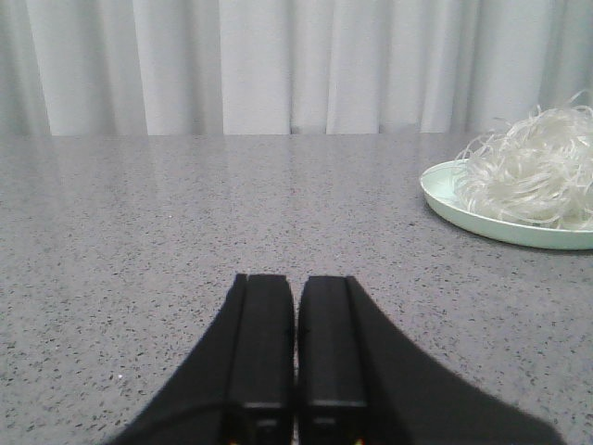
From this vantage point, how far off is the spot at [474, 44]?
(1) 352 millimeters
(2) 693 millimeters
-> 2
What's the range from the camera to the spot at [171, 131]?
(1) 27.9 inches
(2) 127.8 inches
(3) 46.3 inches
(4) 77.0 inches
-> 1
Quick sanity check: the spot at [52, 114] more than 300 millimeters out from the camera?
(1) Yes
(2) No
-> 1
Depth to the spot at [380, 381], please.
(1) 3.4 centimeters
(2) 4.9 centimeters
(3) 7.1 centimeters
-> 3
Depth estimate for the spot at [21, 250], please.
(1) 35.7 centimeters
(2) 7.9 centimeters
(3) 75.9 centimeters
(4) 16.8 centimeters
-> 1
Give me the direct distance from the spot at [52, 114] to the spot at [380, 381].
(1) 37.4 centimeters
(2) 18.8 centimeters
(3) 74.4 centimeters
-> 3
